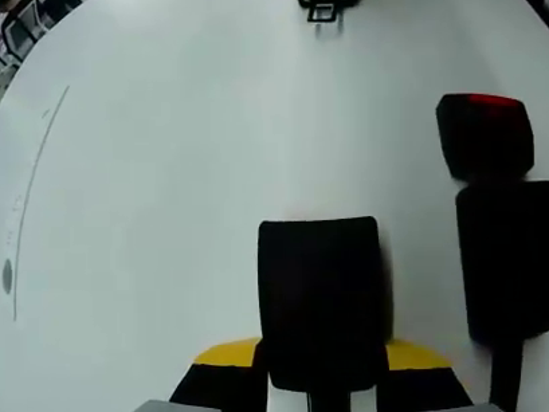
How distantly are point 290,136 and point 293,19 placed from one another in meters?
0.12

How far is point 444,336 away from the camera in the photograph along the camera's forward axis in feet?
0.36

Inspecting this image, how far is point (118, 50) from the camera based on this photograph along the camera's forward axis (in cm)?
26.6

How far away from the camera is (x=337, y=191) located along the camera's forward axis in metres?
0.15

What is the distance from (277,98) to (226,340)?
147 millimetres

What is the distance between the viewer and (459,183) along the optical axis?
0.13m

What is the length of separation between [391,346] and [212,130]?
159 millimetres

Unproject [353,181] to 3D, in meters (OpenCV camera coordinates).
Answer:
(0.041, -0.013, 0.145)

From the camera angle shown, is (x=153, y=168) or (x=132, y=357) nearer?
(x=132, y=357)

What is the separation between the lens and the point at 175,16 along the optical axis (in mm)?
254

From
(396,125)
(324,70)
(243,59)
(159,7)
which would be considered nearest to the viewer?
(396,125)

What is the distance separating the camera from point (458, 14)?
16.5 centimetres

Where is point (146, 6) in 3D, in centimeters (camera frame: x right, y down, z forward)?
(-19.0, -27.1, 29.5)

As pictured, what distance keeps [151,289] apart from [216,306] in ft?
0.15

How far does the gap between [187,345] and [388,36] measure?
0.24 m

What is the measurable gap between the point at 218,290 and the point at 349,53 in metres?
0.17

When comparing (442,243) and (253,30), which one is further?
(253,30)

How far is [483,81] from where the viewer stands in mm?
142

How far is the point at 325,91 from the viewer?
16.8 centimetres

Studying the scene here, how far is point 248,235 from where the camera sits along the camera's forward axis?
0.499ft

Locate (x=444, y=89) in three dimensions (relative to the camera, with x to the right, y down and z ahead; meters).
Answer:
(0.106, -0.076, 0.147)

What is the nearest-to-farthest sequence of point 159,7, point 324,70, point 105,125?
point 324,70
point 105,125
point 159,7

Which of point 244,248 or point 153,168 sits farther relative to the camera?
point 153,168
